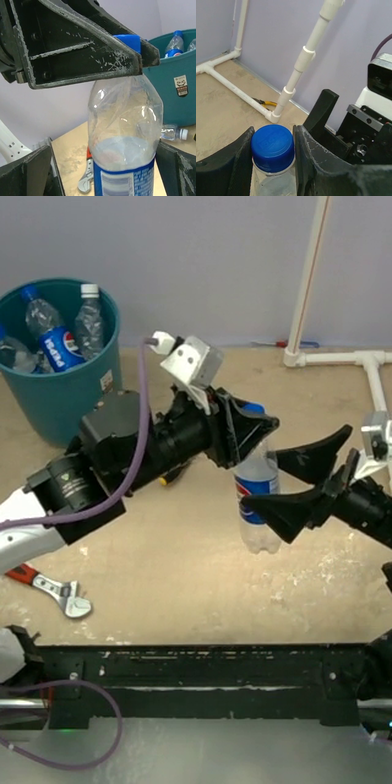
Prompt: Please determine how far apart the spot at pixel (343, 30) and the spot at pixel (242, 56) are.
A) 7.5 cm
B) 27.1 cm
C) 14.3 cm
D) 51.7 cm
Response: D

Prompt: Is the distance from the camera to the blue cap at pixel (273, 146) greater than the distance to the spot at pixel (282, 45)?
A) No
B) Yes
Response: A

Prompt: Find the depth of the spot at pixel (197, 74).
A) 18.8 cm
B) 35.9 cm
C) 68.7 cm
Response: C

